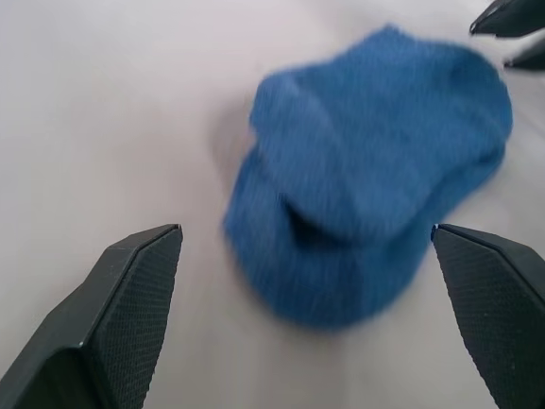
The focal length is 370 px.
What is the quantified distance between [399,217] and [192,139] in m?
0.079

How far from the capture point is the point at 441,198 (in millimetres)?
153

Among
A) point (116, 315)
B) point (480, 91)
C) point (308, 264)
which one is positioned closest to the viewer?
point (116, 315)

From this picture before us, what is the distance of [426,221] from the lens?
14.2 centimetres

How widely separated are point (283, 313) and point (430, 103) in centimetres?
12.5

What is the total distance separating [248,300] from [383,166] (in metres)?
0.069

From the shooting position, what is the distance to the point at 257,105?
0.131 metres

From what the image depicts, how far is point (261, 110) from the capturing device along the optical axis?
0.129 metres

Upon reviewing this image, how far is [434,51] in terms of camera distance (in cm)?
19.0

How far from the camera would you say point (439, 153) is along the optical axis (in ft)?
0.520

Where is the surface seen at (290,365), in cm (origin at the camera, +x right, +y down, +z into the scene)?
(0.5, 4.6, 10.6)

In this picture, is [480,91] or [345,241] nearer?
[345,241]

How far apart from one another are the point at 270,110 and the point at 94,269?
0.080m

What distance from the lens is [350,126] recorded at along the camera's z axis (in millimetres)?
145

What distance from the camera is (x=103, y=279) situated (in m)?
0.067

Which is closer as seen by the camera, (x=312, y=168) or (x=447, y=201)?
(x=312, y=168)

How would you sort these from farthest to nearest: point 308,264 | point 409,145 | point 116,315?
point 409,145
point 308,264
point 116,315

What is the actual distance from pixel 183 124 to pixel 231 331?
7.9 centimetres

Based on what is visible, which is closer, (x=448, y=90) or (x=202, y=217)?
(x=202, y=217)

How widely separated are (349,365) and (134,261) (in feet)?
0.241

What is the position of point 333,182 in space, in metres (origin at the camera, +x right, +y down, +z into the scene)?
(0.019, -0.007, 0.115)

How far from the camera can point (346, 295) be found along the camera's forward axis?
11.5cm

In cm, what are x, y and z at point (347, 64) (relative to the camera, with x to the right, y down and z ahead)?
(3.4, -6.5, 17.2)
